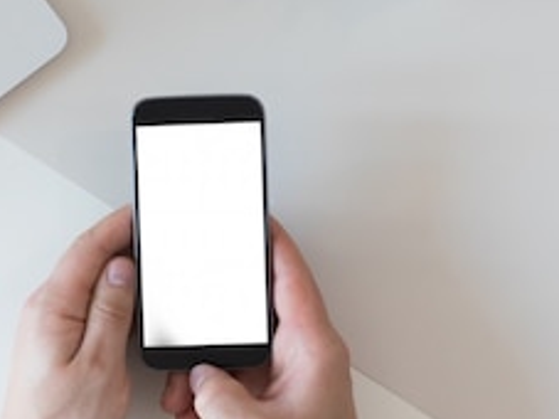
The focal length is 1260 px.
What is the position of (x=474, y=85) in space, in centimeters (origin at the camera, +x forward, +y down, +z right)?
(83, -8, 12)

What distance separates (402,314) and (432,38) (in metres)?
0.18

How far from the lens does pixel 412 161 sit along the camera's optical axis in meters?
0.82

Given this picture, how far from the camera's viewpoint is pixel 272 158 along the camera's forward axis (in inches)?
31.9

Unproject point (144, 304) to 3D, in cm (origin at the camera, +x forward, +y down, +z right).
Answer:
(77, 6, -8)

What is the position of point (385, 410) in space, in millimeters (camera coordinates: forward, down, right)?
(809, 127, 67)

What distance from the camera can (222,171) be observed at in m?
0.76

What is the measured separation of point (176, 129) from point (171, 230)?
6 cm

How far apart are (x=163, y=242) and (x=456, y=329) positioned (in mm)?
198

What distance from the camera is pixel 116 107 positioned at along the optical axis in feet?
2.62

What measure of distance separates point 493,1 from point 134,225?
0.27 m

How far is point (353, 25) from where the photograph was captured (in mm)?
820

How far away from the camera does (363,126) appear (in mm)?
818

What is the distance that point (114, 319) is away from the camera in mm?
756

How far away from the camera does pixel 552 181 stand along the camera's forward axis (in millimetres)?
827

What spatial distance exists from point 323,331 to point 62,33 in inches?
9.6

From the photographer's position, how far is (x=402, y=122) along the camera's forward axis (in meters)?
0.82

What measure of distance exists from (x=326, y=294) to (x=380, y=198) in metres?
0.07
